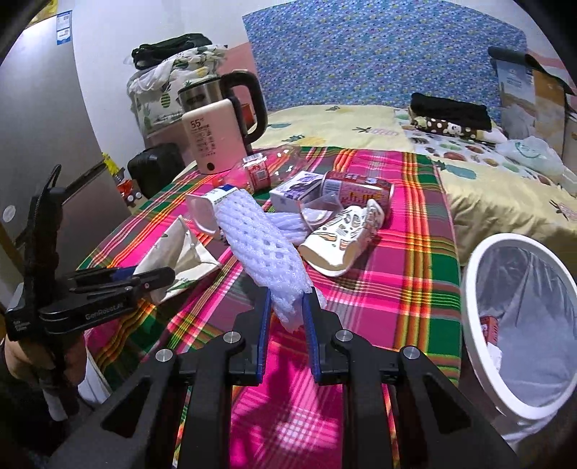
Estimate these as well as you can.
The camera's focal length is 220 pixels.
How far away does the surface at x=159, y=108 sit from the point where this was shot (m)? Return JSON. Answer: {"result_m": 0.877}
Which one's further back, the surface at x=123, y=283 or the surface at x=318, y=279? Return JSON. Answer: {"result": "surface at x=318, y=279"}
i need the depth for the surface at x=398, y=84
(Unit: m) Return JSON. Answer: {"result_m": 0.945}
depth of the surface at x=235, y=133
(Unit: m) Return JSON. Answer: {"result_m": 0.450}
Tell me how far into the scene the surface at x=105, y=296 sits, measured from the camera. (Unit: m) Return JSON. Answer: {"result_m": 0.118}
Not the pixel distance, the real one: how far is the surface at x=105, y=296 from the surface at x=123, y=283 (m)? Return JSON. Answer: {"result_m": 0.028}
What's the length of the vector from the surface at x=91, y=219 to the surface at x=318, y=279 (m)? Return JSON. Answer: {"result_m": 0.796}
